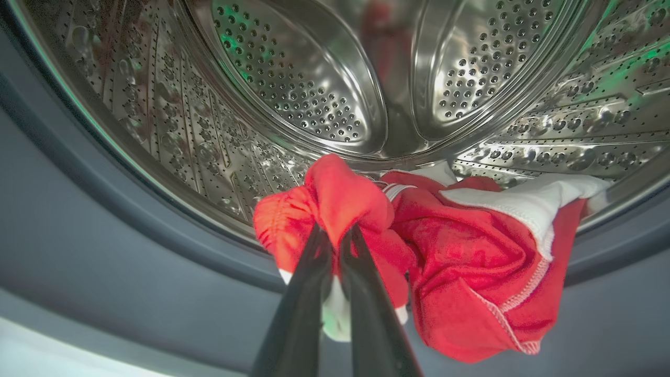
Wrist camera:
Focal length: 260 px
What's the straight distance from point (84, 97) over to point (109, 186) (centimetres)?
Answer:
Just about 4.3 centimetres.
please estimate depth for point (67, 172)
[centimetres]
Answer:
Roughly 10.1 centimetres.
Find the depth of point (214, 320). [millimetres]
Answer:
About 133 millimetres from the camera.
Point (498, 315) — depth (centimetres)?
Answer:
The camera is 12.1 centimetres from point (498, 315).
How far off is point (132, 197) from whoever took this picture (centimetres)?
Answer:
It's 12.8 centimetres away.
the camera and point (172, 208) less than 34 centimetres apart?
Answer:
Yes
